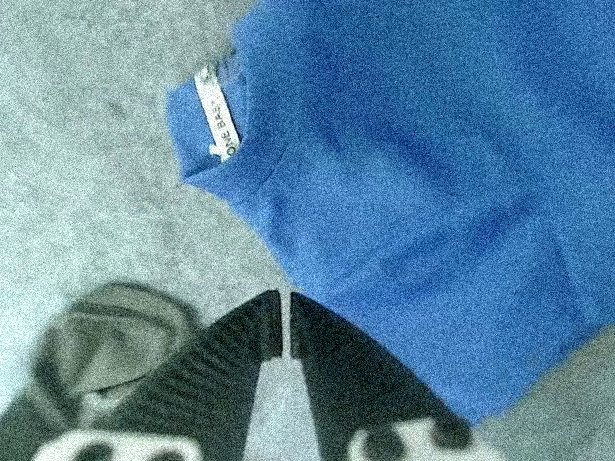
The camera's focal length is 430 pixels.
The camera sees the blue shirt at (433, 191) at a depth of one hundred eighty-nine millimetres.
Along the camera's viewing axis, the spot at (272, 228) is two hundred one millimetres out.
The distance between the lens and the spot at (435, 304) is one hundred ninety-nine millimetres.
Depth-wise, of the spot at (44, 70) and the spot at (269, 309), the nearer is the spot at (269, 309).
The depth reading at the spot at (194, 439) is seventy-eight millimetres.
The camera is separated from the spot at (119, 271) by two hundred twenty-six millimetres.
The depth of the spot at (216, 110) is two hundred two millimetres.
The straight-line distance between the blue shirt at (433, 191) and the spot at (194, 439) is one hundred forty-five millimetres.
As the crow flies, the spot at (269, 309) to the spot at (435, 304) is one hundred three millimetres.
